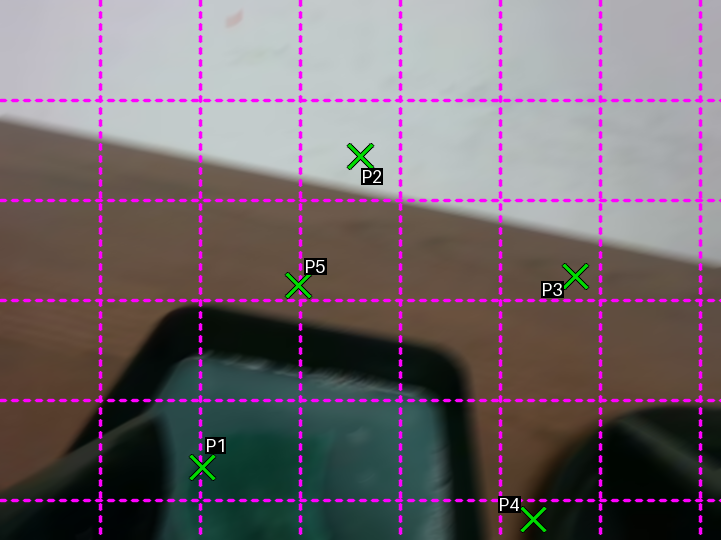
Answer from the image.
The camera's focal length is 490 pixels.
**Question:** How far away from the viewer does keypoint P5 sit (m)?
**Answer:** 0.424

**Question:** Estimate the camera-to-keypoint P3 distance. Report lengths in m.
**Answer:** 0.521

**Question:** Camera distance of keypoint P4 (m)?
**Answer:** 0.267

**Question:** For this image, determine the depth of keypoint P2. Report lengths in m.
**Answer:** 0.582

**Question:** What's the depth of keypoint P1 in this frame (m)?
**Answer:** 0.235

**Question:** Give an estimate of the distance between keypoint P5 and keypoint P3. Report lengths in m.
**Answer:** 0.304

